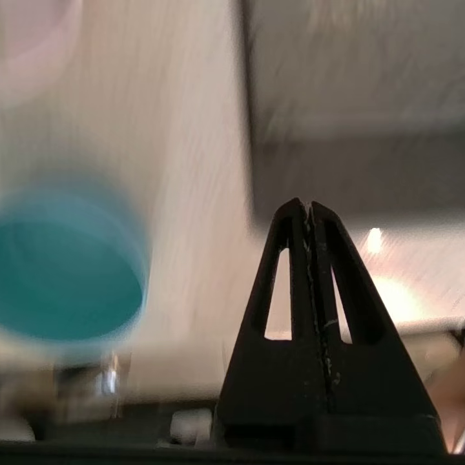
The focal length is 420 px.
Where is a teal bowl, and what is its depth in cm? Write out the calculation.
Position in the image: (48, 272)
Edge pixels: (16, 336), (99, 185)
Apparent span = sqrt((99 - 16)^2 + (336 - 185)^2) = 172 px
Actual span ≈ 11.6 cm
Distance = focal length * actual span / apparent span = 420 * 11.6 / 172 = 28.3 cm
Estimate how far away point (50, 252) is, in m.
0.300
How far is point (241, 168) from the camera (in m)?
0.290
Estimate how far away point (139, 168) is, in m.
0.282
